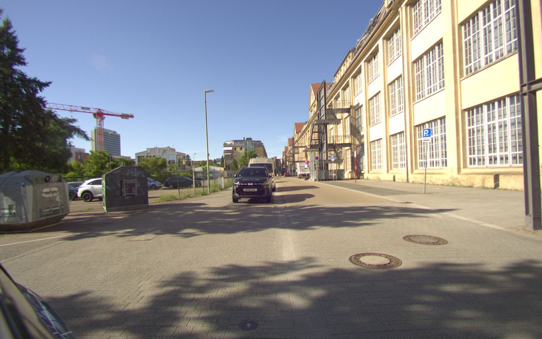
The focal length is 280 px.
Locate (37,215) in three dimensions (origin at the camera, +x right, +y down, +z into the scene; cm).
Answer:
(-620, 123, 761)

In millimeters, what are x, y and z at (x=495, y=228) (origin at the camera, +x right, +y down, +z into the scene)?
(5144, 1305, 6328)

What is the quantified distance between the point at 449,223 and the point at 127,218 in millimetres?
9415

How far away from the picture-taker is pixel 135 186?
11910 mm

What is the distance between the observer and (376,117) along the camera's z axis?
3375 cm

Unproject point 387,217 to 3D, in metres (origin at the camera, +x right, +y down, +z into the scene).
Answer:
(3.41, 1.33, 7.95)

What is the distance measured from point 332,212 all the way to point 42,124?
43835 mm

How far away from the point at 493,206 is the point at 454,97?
11105 millimetres

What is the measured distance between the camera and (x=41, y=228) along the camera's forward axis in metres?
7.92

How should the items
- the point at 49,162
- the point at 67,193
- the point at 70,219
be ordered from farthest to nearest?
the point at 49,162, the point at 70,219, the point at 67,193

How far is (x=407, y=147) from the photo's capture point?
2415cm

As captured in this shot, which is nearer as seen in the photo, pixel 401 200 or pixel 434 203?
pixel 434 203

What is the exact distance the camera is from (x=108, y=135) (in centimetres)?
5360

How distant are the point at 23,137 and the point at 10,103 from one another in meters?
4.03

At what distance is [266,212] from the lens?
987cm

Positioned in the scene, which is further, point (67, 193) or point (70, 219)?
point (70, 219)

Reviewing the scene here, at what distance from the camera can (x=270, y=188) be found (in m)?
12.7

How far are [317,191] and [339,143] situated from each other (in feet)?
116

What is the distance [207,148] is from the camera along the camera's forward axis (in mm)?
18939

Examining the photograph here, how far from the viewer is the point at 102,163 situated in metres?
62.0

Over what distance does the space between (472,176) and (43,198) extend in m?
20.1

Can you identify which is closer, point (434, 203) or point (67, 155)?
point (434, 203)

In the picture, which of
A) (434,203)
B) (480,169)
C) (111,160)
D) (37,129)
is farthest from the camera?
(111,160)
